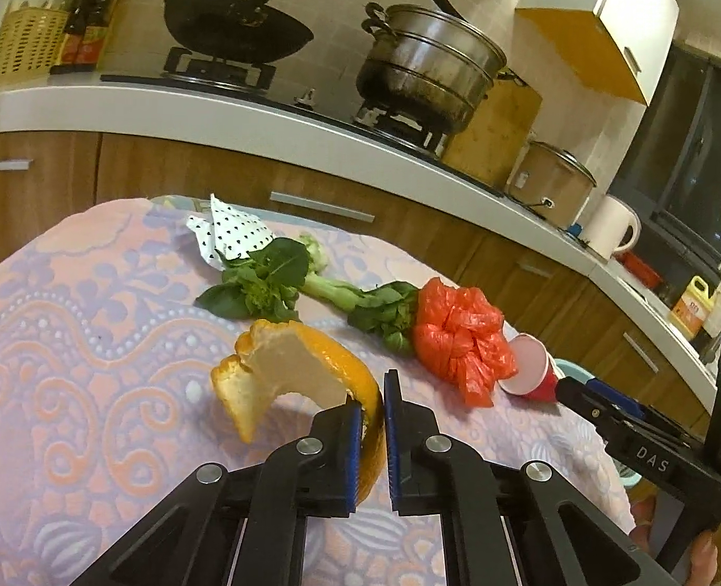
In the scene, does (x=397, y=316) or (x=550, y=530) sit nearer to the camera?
(x=550, y=530)

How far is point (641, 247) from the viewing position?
99.1cm

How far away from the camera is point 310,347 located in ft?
0.361

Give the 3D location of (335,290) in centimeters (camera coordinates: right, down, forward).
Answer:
(-1.8, -0.2, 24.1)

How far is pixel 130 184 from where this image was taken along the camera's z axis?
289 millimetres

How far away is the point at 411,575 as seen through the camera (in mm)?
105

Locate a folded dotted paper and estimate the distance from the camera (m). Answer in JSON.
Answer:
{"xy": [228, 233], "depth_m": 0.221}

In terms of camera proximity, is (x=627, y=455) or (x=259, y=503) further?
(x=627, y=455)

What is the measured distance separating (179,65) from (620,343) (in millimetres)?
1171

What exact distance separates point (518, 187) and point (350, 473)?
1.067 m

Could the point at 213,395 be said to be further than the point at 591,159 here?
No

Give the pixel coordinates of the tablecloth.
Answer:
(87, 375)

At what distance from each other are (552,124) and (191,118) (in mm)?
1348

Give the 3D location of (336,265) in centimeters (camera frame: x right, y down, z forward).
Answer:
(-2.2, -2.5, 29.4)

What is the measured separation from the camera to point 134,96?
22.3cm

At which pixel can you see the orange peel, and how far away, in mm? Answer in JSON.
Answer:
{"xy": [290, 370], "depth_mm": 118}

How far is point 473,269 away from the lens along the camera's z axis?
574 millimetres

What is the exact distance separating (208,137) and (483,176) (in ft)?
3.370

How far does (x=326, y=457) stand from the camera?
7.4 centimetres

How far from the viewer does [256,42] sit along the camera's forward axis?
1.288 feet
